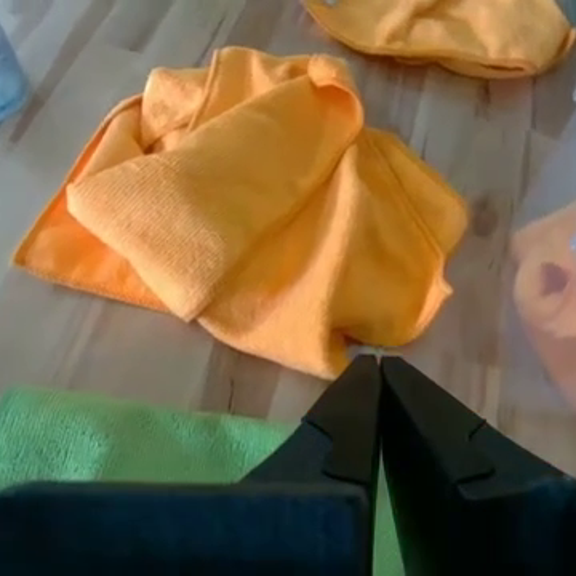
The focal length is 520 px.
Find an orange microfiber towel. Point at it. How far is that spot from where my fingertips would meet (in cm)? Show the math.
Where the fingertips would meet: at (384, 383), depth ~ 11.0 cm
Orange microfiber towel: at (248, 215), depth ~ 30.4 cm
Forward = object depth - fingertip depth = 30.4 - 11.0 = 19.4 cm
Right of the fingertips ~ -6.2 cm
Down from the fingertips ~ -6.5 cm
Distance = sqrt(forward**2 + right**2 + down**2) = sqrt(19.4**2 + (-6.2)**2 + (-6.5)**2) = 21.4 cm
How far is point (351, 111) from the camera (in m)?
0.355
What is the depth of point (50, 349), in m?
0.300
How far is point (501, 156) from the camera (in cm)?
40.3
